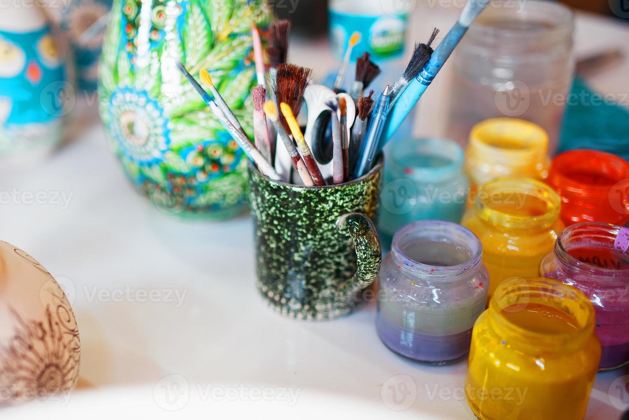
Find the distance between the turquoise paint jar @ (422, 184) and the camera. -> 69.5 cm
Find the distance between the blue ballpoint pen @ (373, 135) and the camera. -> 60.2 cm
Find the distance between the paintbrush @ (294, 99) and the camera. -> 58.4 cm
